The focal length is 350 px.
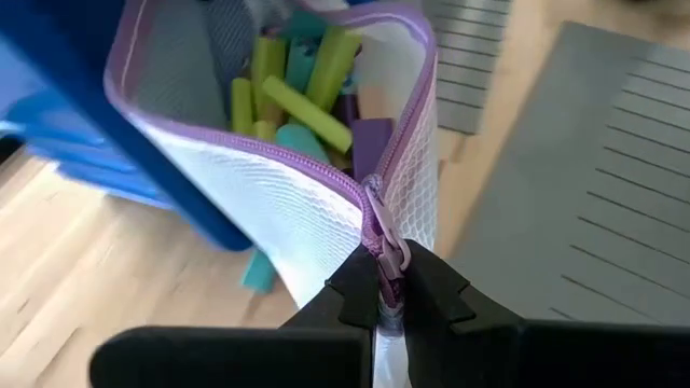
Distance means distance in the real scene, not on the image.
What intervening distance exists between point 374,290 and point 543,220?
1.018 ft

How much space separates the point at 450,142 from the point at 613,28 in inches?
12.12

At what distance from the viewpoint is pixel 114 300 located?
310mm

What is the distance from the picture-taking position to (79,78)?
6.71 inches

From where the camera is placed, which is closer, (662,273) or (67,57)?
(67,57)

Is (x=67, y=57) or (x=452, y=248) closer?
(x=67, y=57)

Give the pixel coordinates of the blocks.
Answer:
(307, 91)

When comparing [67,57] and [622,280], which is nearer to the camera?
[67,57]

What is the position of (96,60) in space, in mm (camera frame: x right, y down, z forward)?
(-127, -68, 174)

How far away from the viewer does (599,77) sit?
0.419m

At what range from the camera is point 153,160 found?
0.220 meters

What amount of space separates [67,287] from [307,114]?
291 mm

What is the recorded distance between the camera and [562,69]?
0.429 meters

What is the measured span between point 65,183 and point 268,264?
0.852ft

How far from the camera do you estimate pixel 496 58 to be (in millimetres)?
445

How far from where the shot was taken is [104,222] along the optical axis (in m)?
0.352

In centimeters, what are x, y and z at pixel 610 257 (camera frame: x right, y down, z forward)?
(23.2, 5.3, 30.5)

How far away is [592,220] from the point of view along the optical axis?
1.062ft
